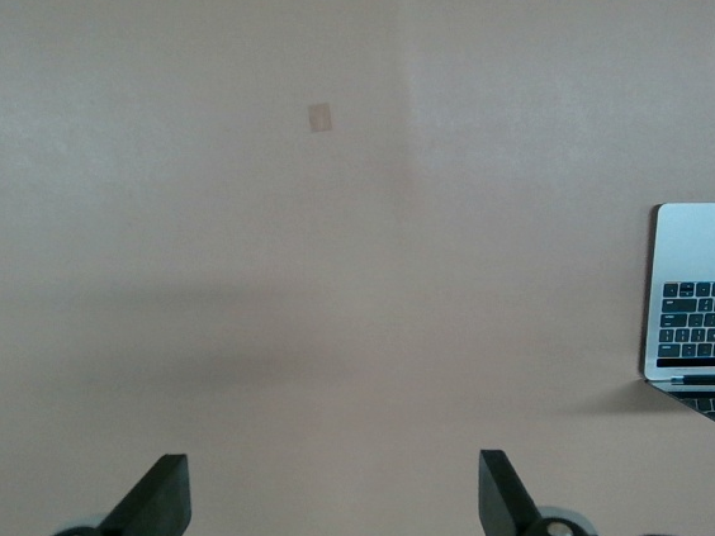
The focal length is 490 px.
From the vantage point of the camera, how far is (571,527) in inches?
4.02

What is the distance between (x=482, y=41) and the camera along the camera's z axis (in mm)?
528

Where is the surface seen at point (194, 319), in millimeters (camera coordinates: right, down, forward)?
(-193, 62, 585)

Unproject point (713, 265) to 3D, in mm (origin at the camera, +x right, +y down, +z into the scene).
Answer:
(410, -3, 553)

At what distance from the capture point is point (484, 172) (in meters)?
0.549

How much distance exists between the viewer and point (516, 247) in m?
0.561

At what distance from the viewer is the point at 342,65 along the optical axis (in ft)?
1.759

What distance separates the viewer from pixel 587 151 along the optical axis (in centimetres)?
54.2

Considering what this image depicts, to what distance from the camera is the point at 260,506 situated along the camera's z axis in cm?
62.0

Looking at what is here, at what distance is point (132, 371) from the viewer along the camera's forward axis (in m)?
0.597

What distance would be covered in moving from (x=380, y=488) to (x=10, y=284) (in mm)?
511

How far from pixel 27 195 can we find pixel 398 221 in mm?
427

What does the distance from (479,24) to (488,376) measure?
0.398 m

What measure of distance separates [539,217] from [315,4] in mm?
339

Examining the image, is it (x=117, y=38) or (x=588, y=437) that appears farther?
(x=588, y=437)

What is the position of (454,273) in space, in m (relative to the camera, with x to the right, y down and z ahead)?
(0.112, 0.006, 0.568)

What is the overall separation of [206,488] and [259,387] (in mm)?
155

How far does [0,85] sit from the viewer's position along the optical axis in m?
0.549

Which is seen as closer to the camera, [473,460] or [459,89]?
[459,89]

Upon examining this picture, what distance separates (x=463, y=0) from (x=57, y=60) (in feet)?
1.462
